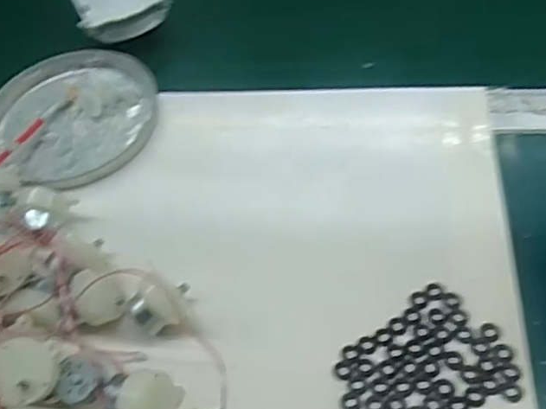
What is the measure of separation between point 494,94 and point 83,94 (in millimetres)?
294

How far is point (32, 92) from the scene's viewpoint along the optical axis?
0.463 metres

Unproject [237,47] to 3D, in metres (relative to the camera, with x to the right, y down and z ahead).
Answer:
(-0.063, -0.265, 1.042)

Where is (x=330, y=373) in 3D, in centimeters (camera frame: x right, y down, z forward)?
(3.0, 8.8, 30.7)

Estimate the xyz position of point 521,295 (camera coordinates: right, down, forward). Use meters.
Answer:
(0.133, 0.050, 0.327)

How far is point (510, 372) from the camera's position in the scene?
30.0cm

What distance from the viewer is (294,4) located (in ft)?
3.420

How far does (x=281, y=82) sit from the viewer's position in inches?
42.38

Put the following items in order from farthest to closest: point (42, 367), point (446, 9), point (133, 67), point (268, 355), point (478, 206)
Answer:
point (446, 9) > point (133, 67) > point (478, 206) > point (268, 355) > point (42, 367)

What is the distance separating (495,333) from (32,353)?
234 mm

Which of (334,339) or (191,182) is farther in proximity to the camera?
(191,182)

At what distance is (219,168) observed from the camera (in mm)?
408

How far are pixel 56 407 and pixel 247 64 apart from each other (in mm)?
837

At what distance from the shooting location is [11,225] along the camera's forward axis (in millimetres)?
356

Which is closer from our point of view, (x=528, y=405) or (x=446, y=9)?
(x=528, y=405)

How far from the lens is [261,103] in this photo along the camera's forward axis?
442mm

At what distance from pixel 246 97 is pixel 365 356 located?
8.65 inches

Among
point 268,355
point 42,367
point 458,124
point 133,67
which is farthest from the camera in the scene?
point 133,67

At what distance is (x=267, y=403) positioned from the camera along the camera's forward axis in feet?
0.982

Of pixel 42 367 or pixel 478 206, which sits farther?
pixel 478 206

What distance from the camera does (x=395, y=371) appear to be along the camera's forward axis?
305 mm

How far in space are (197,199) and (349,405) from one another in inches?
6.55
